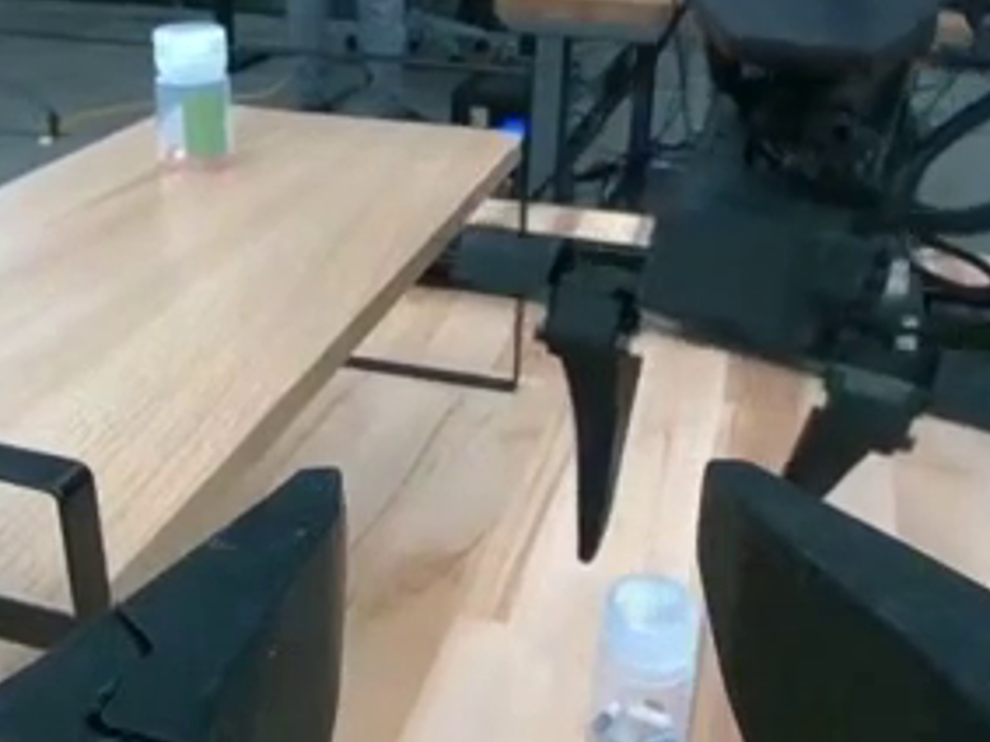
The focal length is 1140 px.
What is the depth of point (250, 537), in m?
0.087
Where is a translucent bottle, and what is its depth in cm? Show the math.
Location: (183, 43)
Opposite edges: (194, 22), (194, 162)
Size in the image = 162 - 22 = 140 px
Real size ≈ 6.2 cm
Distance = focal length · real size / size in the image = 1140 · 6.2 / 140 = 50.5 cm
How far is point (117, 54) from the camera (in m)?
4.771
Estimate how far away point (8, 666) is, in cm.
43.0
